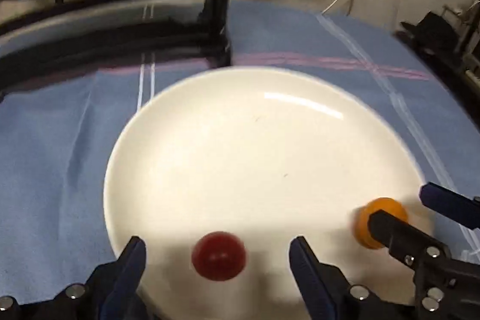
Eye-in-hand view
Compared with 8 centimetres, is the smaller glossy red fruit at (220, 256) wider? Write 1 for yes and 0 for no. 0
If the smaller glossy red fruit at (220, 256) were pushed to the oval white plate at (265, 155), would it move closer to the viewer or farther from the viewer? farther
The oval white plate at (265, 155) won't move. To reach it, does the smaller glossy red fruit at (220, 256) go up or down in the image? up
